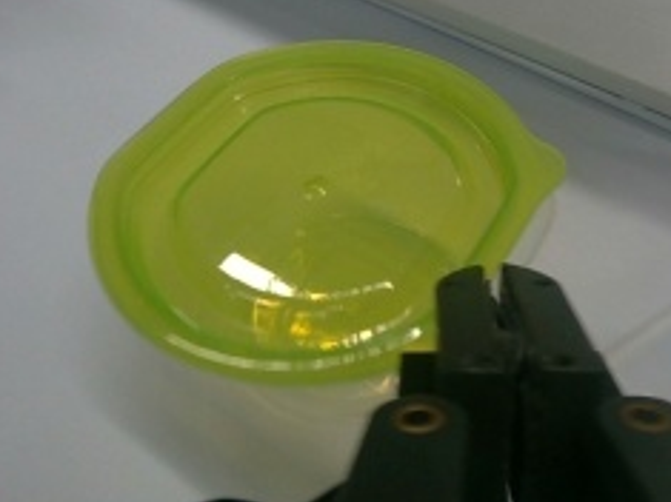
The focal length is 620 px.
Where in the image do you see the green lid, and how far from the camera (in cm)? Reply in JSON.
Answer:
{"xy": [309, 212], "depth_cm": 18.5}

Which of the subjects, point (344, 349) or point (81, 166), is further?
point (81, 166)

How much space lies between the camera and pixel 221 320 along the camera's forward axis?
170 mm

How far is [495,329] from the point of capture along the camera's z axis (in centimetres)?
8.7

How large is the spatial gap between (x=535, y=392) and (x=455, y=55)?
0.22 meters

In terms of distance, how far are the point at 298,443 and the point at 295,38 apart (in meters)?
0.19

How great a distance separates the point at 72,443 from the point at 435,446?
0.17 metres

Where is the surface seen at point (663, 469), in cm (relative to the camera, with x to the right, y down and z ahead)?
(3.3, 2.2, 5.7)

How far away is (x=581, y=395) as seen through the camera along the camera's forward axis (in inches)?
2.86

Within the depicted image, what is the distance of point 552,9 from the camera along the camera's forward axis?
0.831ft

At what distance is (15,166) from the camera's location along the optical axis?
0.28 meters

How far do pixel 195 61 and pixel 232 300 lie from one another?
161mm

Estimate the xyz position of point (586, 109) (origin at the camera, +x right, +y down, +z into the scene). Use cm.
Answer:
(10.1, -5.7, 24.0)

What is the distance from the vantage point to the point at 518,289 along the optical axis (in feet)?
0.32

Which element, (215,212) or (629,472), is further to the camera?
(215,212)

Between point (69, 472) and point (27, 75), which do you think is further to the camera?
point (27, 75)

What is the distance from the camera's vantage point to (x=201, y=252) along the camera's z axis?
0.18 meters

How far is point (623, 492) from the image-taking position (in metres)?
0.06
